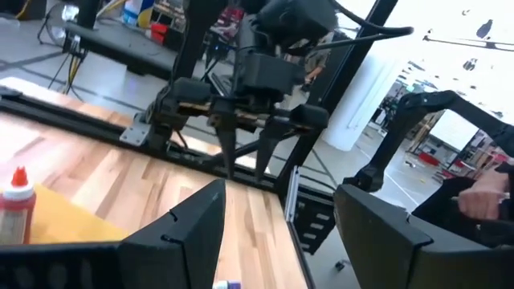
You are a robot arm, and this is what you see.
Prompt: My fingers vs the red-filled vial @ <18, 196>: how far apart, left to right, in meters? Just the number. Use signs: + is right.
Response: -0.299

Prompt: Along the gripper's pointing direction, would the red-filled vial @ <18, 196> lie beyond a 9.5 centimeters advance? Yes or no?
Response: yes

